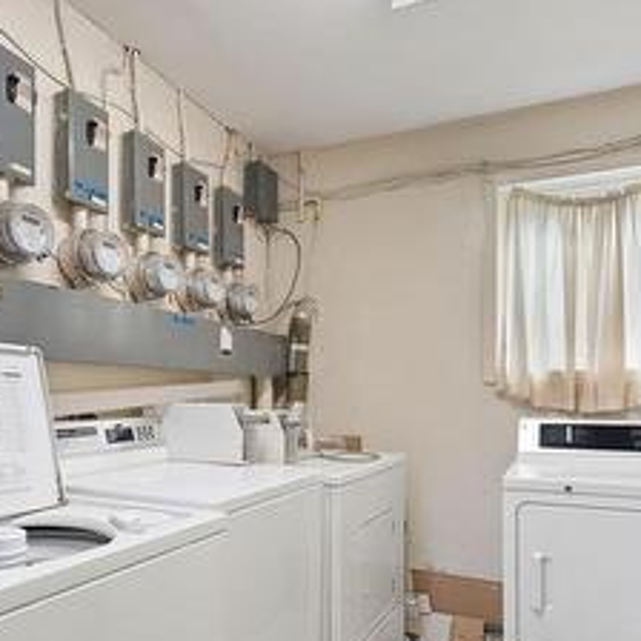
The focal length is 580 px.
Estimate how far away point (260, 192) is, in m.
3.100
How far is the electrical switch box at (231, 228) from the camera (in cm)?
286.1
